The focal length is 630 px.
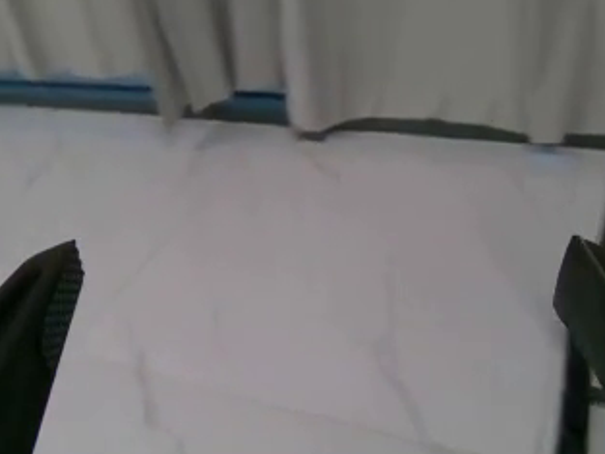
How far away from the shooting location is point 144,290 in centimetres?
123.5

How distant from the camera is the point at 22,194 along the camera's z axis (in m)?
1.592

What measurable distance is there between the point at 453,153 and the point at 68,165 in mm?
1004

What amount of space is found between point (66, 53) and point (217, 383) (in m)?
1.350

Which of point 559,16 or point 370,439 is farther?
point 559,16

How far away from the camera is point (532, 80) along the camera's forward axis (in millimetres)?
1480

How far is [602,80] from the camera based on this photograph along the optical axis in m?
1.465

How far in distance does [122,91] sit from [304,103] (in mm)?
630

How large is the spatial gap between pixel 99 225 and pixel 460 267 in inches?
31.81

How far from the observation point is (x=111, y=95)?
6.319 ft

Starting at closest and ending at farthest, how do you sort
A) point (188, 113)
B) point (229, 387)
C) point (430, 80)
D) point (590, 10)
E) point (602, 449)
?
point (602, 449) → point (229, 387) → point (590, 10) → point (430, 80) → point (188, 113)

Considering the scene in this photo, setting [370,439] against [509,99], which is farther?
[509,99]

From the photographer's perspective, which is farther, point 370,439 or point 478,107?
point 478,107

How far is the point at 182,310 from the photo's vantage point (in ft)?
3.857

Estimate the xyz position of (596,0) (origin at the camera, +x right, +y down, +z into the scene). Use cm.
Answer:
(62.1, -47.6, 139.7)

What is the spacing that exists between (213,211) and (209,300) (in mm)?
308

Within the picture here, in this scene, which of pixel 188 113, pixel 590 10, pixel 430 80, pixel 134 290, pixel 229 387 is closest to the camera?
pixel 229 387

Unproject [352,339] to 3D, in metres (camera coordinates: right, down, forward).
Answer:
(0.087, 0.195, 1.080)

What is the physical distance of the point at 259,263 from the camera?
4.180 ft

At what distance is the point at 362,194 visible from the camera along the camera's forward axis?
4.753ft

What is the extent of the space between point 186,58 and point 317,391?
40.74 inches

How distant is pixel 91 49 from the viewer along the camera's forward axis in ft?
6.200

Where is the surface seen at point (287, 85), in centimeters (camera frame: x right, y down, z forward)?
(-4.0, -35.7, 163.9)
